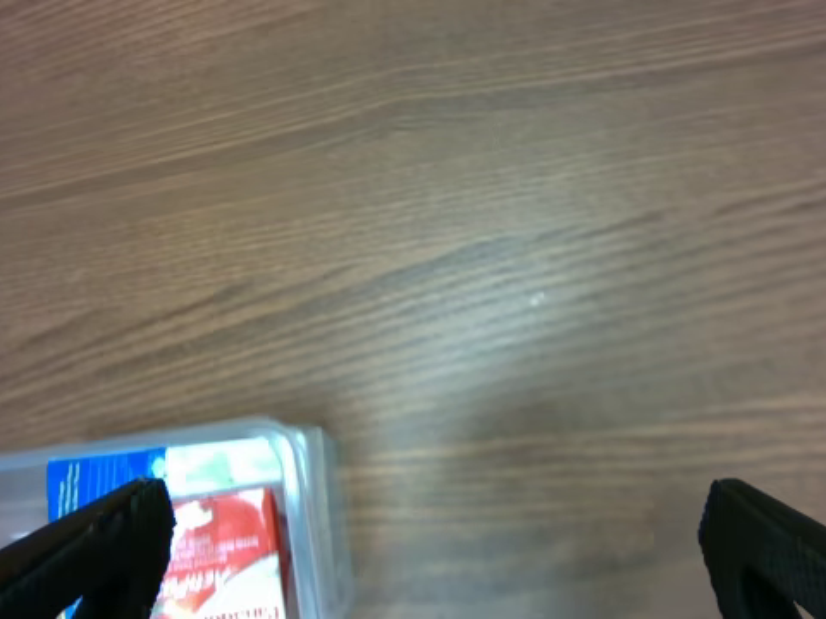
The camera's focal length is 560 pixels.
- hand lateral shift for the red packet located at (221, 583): 4.0 in to the left
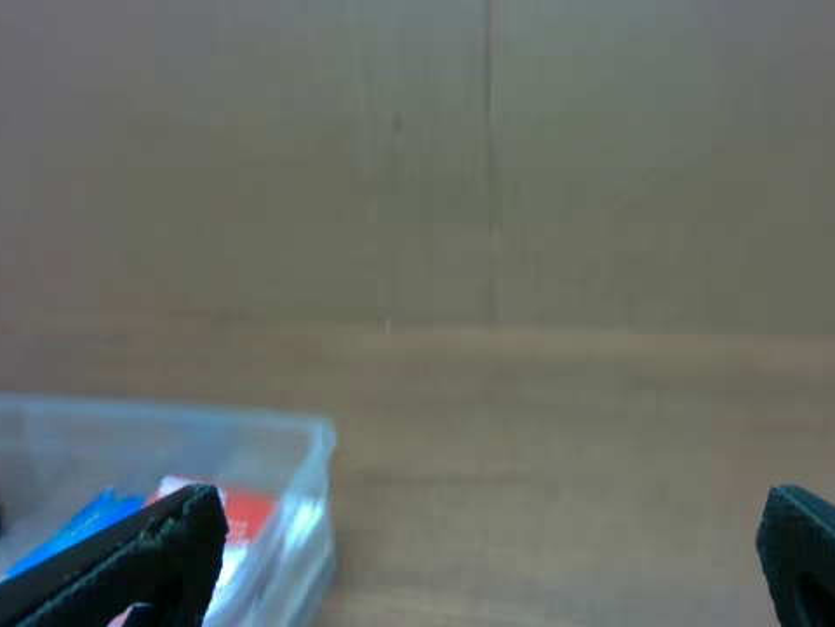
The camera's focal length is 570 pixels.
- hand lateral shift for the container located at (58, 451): 11.4 in to the left
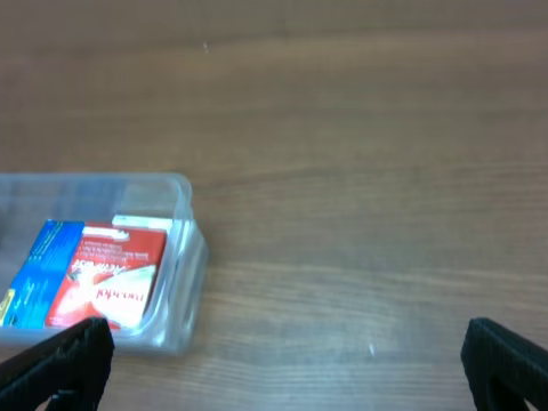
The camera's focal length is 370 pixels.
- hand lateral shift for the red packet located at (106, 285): 5.4 in to the left
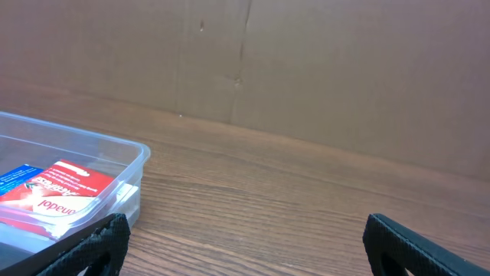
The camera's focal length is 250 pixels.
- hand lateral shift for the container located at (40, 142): 10.5 in to the left
